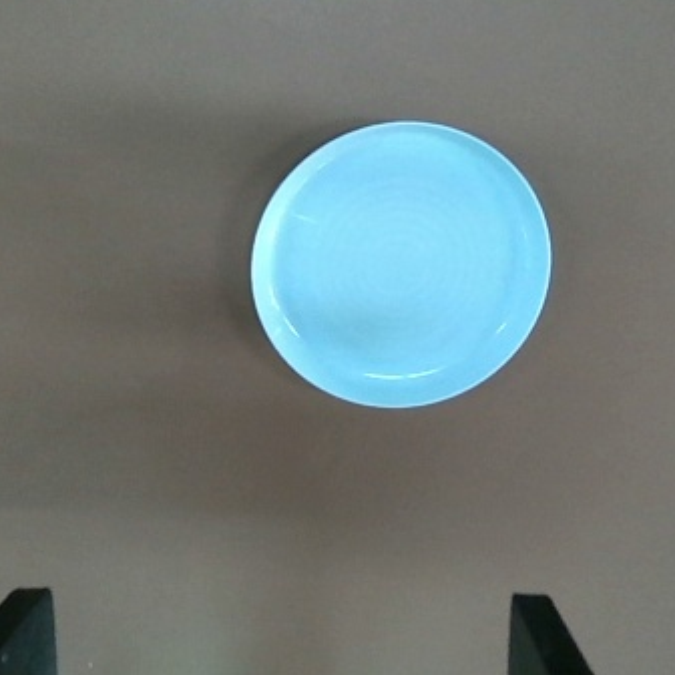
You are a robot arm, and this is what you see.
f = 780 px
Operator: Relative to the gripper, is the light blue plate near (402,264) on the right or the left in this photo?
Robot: right
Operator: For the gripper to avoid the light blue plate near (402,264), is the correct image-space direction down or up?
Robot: down
